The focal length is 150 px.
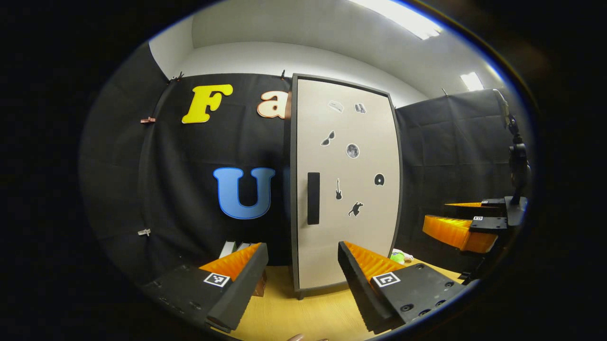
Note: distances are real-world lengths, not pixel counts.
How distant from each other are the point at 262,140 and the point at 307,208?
603mm

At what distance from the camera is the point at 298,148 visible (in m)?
0.40

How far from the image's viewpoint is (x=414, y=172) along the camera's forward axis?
1054 mm

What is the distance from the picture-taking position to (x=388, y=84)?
1.43 meters

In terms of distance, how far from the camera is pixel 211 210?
2.332 ft

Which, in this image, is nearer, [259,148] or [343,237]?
[343,237]

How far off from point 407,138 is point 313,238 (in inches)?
52.31

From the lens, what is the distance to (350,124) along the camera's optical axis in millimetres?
439

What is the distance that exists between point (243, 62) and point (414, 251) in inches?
89.06

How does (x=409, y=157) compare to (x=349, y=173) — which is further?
(x=409, y=157)

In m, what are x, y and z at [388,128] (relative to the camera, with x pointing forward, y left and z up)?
(0.466, -0.313, 0.182)

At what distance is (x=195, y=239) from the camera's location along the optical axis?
25.61 inches

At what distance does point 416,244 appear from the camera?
87.8 cm

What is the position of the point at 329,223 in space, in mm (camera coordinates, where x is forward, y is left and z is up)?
(413, -81, -169)

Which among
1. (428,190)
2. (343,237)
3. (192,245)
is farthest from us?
(428,190)

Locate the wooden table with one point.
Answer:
(313, 315)

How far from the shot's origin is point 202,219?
68.5 cm

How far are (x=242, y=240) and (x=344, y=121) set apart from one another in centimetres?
86.1
